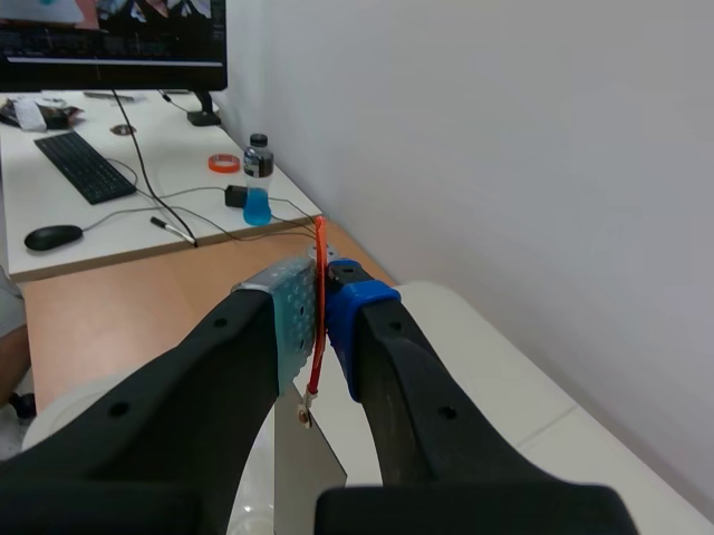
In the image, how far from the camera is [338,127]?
106.1 centimetres

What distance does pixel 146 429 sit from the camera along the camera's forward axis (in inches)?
2.41

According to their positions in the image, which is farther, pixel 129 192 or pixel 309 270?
pixel 129 192

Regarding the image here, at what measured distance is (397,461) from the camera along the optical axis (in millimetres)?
74

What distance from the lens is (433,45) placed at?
762mm

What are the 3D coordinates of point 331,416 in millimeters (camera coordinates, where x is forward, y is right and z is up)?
(474, -34, -164)

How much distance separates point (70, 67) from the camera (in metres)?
1.128

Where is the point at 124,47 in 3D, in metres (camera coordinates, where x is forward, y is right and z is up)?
(1.163, -0.645, 0.589)

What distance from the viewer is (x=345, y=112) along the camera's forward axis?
102.4 centimetres

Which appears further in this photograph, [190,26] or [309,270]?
[190,26]

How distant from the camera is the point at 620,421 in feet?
2.106

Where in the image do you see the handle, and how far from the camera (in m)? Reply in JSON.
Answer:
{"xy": [320, 301], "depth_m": 0.127}

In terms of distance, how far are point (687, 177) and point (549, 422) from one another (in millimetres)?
328

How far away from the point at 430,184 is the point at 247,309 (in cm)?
79.3

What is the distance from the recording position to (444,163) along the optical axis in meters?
0.808

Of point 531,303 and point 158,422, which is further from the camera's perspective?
point 531,303

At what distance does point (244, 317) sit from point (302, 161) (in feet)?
3.965

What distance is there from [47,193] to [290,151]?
633mm
